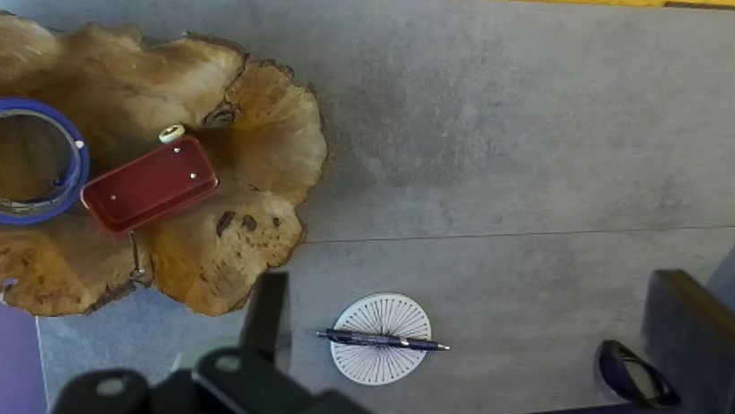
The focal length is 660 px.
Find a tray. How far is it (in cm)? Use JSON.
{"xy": [112, 105], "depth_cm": 51.9}
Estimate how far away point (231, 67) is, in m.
0.51
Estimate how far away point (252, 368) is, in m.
0.12
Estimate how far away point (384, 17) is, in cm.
55.9
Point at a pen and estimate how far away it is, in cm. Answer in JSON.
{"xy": [381, 340], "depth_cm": 66.2}
